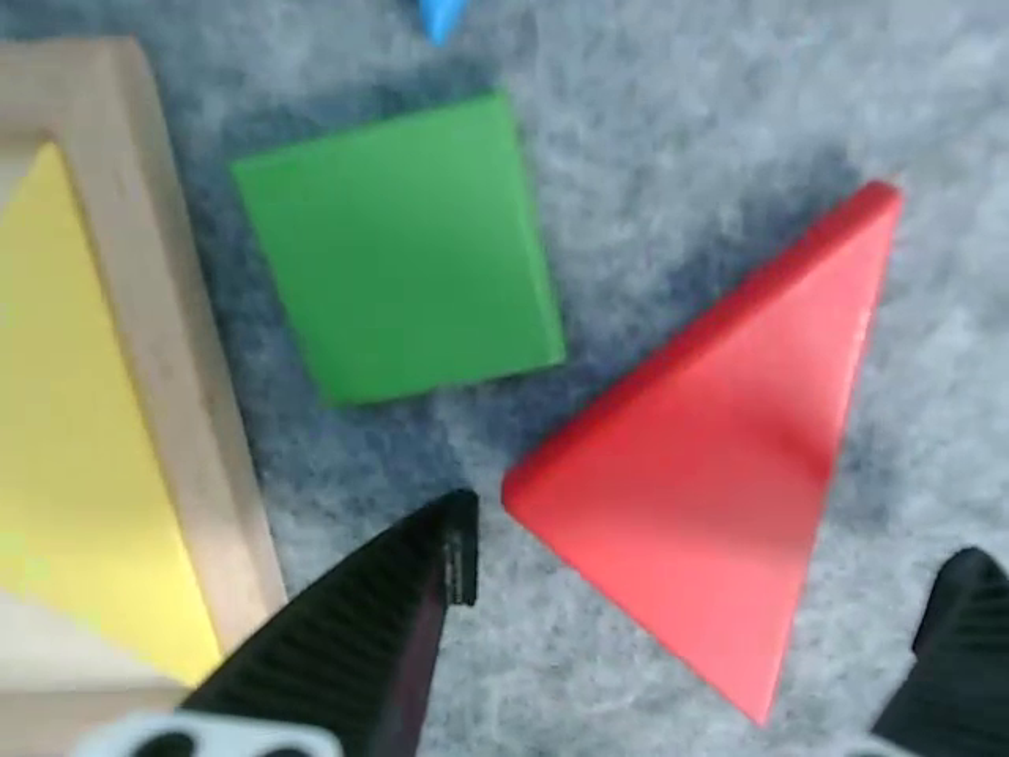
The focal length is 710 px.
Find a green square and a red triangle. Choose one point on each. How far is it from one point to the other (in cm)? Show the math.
Green square: pixel (402, 243), depth ≈ 9.0 cm
Red triangle: pixel (710, 491), depth ≈ 10.6 cm
Difference in the image plane ≈ 5.5 cm
Depth difference = 10.6 − 9.0 = 1.6 cm
Straight-line distance = √(difference in the image plane² + depth difference²) = √(5.5² + 1.6²) = 5.7 cm
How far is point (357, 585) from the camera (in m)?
0.10
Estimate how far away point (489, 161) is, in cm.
8.6
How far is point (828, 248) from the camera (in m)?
0.09
